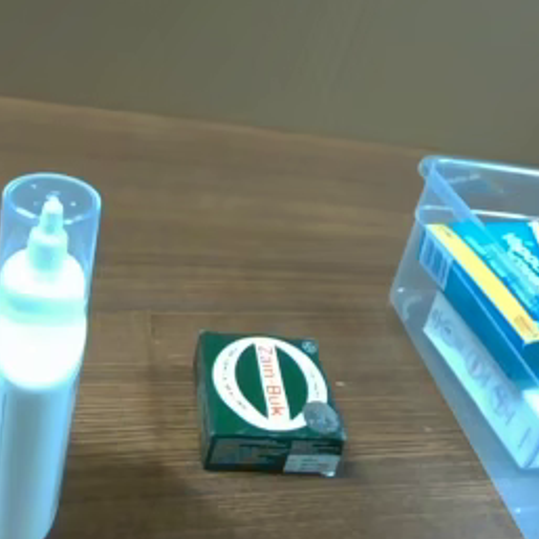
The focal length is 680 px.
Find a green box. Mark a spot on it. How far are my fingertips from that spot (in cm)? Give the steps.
Where the fingertips would meet: at (246, 444), depth ≈ 9.5 cm
Green box: at (273, 430), depth ≈ 30.1 cm
Ahead = object depth - fingertip depth = 30.1 - 9.5 = 20.6 cm
Right of the fingertips ≈ 1.0 cm
Down from the fingertips ≈ 6.7 cm
Distance = √(ahead² + right² + down²) = √(20.6² + 1.0² + 6.7²) = 21.7 cm
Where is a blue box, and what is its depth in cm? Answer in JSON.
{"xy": [506, 261], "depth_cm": 37.3}
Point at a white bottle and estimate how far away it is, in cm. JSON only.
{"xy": [53, 204], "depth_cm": 20.5}
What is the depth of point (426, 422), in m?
0.361
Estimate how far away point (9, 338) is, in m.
0.208
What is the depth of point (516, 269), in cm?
36.6
